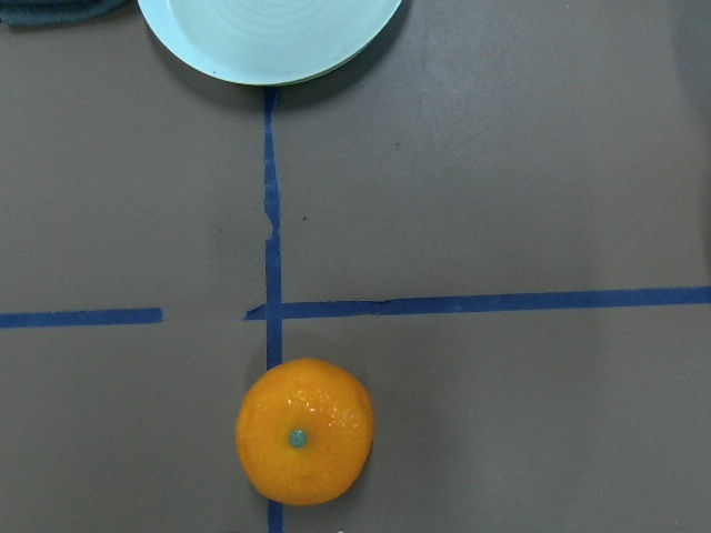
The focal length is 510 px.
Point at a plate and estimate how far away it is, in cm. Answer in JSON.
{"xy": [240, 41], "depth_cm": 33.5}
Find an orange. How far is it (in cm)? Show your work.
Pixel: (304, 421)
Edge pixels: (304, 359), (304, 504)
Apparent span = 504 - 359 = 145 px
Actual span ≈ 7.2 cm
Depth = focal length · actual span / apparent span = 510 · 7.2 / 145 = 25.3 cm
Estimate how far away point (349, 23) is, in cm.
32.7
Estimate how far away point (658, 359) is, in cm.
29.2
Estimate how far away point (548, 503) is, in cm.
29.0
